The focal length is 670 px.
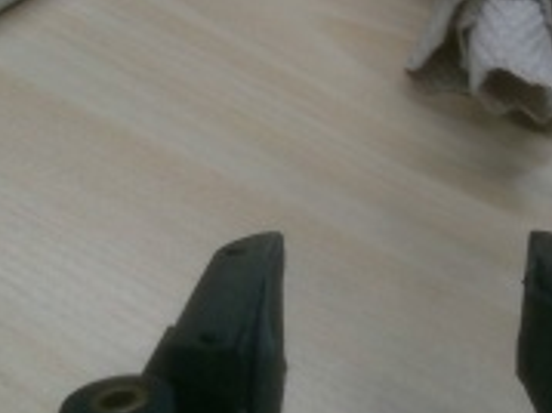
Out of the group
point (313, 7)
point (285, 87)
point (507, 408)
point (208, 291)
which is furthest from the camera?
point (313, 7)

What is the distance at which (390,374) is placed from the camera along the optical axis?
0.134 metres

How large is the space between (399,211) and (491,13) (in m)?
0.050

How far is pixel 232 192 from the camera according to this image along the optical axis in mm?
164

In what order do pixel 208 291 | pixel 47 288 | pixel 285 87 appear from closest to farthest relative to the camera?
pixel 208 291, pixel 47 288, pixel 285 87

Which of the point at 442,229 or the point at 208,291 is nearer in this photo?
the point at 208,291

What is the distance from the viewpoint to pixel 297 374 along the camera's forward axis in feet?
0.441

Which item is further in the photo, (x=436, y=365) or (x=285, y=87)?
(x=285, y=87)

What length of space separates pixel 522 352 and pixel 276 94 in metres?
0.112

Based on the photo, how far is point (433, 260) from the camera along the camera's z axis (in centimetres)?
15.0

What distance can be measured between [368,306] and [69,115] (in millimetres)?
94

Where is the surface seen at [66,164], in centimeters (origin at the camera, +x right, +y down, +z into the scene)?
(-5.1, -1.0, 17.1)

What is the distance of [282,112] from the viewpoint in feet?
0.592

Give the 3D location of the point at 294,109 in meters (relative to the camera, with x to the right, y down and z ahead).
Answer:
(0.006, -0.026, 0.181)

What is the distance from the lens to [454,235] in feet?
0.505

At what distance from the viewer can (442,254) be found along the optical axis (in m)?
0.151

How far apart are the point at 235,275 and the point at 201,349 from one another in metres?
0.018

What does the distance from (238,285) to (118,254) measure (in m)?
0.077

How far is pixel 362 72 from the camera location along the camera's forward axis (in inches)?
7.44

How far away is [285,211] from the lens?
0.160 metres

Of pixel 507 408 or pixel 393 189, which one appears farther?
pixel 393 189

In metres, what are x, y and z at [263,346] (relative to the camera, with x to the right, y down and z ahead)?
(-0.001, 0.016, 0.078)
